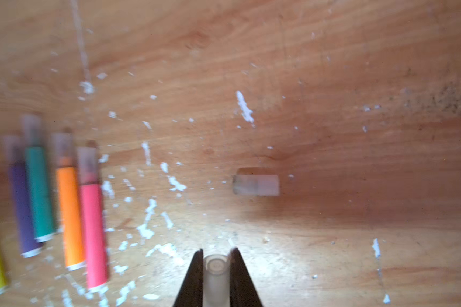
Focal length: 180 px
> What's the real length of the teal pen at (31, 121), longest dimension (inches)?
Roughly 5.4 in
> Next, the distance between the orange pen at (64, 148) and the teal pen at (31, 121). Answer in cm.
Roughly 5.8 cm
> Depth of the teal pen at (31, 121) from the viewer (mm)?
Roughly 210 mm
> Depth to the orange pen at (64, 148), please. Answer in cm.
Roughly 19.8 cm
